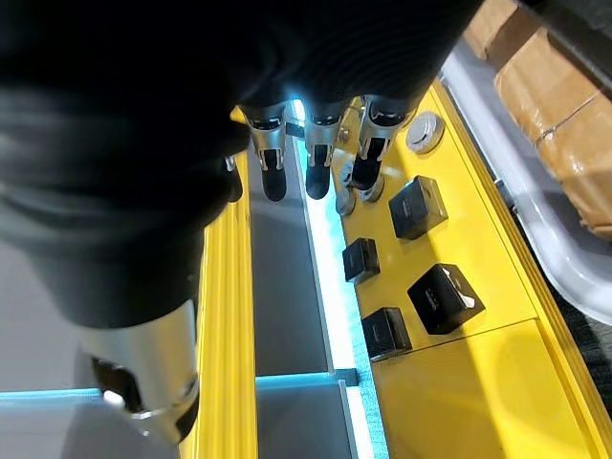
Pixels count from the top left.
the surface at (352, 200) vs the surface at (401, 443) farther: The surface at (352, 200).
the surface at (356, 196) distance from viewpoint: 0.817 metres.
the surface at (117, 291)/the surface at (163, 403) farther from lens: The surface at (163, 403).
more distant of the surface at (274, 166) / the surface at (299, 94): The surface at (274, 166).
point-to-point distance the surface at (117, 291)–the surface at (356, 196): 0.794 metres.
